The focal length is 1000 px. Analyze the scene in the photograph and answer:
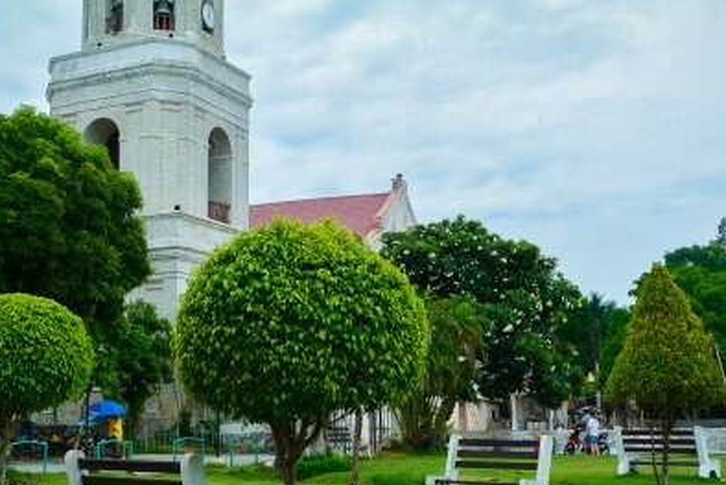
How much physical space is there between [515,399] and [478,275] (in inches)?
899

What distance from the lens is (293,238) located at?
963cm

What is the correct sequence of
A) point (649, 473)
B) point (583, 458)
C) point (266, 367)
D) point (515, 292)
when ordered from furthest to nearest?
point (515, 292), point (583, 458), point (649, 473), point (266, 367)

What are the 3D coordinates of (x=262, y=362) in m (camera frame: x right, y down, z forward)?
(-0.91, 1.08, 8.93)

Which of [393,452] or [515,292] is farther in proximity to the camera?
[515,292]

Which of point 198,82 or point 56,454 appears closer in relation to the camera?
point 56,454

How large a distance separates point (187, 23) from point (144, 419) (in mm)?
16225

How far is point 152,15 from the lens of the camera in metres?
40.7

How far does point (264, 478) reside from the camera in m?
24.1

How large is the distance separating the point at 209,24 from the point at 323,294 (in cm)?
3541

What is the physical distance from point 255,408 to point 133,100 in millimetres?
32969

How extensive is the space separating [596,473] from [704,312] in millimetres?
36411

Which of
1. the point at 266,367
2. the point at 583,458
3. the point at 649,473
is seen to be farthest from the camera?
the point at 583,458

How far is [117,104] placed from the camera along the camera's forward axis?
40750 millimetres

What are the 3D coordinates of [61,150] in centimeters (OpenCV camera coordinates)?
(-968, -296, 3161)

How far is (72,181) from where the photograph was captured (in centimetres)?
3081

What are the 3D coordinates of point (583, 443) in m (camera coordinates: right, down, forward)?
(8.21, 7.52, 37.81)

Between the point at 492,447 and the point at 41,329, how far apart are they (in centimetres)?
761

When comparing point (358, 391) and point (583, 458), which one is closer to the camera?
point (358, 391)

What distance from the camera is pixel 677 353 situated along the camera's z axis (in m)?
14.5

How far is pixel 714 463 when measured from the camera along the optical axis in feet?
64.4

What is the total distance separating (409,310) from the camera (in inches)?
392

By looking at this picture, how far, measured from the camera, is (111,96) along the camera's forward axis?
40833 mm
